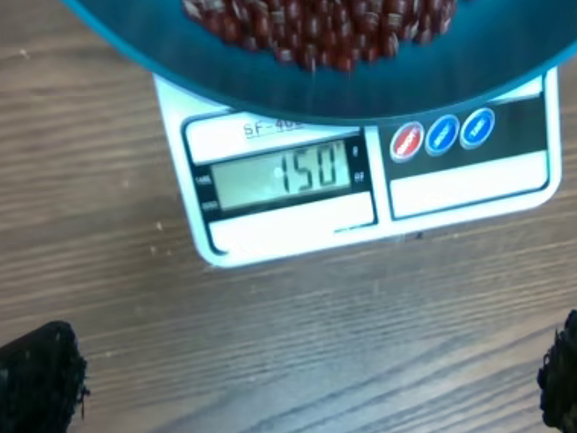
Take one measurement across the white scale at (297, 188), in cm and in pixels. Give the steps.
Physical size ~ 15.4 cm
Edges: (175, 171), (561, 164)
Size in the image = sqrt((561 - 175)**2 + (171 - 164)**2) = 386 px
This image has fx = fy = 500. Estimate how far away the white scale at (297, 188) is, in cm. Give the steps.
Distance from the camera = focal length * physical size / size in the image = 500 * 15.4 / 386 = 19.9 cm
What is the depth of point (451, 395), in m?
0.23
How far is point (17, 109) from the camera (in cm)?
20.1
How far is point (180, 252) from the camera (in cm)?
21.3
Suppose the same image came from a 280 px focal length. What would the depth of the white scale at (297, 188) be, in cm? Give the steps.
Distance from the camera = focal length * physical size / size in the image = 280 * 15.4 / 386 = 11.2 cm
